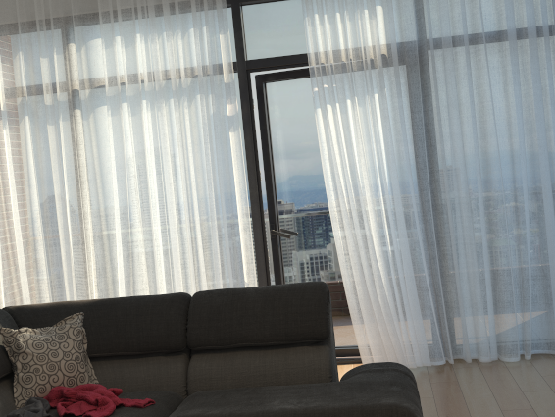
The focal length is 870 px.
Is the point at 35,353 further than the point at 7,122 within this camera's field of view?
No

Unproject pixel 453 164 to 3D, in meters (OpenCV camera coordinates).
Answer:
(1.10, -0.28, 5.45)

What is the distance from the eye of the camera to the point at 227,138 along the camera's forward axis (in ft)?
18.5

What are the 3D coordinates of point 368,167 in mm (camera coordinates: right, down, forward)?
(561, -256, 5399)

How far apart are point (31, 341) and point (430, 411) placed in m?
2.04

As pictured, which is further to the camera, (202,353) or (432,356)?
(432,356)

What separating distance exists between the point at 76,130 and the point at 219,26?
47.1 inches

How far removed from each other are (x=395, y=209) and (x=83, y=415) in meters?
2.64

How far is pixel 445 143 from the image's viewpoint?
547 cm

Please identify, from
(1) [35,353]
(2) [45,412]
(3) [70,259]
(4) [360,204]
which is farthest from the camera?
(3) [70,259]

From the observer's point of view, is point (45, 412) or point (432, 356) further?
point (432, 356)

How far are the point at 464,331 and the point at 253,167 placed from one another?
5.57ft

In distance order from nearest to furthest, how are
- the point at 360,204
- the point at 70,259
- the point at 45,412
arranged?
the point at 45,412 < the point at 360,204 < the point at 70,259

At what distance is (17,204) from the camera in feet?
18.7

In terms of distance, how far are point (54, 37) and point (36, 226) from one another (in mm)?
1266

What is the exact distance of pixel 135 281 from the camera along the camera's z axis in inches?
227

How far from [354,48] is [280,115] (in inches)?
32.0

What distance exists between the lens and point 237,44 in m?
5.73

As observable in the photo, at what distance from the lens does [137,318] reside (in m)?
4.01

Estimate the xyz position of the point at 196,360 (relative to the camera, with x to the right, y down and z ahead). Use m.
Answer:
(-0.36, 0.68, 3.91)

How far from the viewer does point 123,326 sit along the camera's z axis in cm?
400

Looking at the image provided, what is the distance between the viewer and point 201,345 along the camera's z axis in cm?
391

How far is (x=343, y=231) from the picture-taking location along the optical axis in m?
5.34
